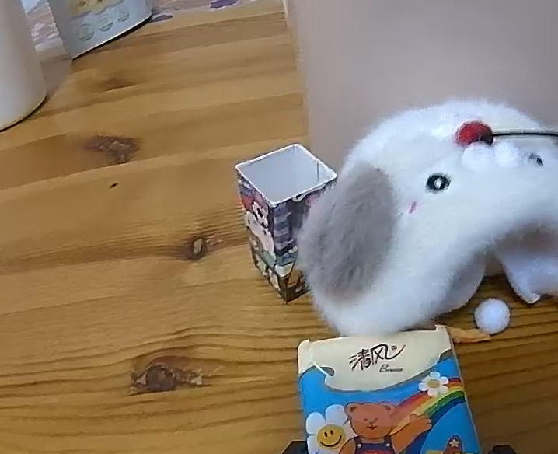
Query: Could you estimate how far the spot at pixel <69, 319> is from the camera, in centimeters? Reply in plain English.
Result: Looking through the camera, the spot at pixel <69, 319> is about 22.4 cm away.
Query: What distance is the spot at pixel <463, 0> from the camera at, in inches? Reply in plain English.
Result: From the viewpoint of this photo, the spot at pixel <463, 0> is 6.5 in away.
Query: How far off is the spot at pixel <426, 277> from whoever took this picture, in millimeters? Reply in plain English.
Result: The spot at pixel <426, 277> lies at roughly 153 mm from the camera.
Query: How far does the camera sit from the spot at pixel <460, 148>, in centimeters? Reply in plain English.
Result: The z-distance from the camera to the spot at pixel <460, 148> is 15.8 cm.
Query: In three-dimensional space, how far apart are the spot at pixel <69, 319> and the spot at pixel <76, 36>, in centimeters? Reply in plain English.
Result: Straight-line distance, the spot at pixel <69, 319> to the spot at pixel <76, 36>: 29.4 cm.
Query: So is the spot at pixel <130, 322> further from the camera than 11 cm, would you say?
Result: Yes.
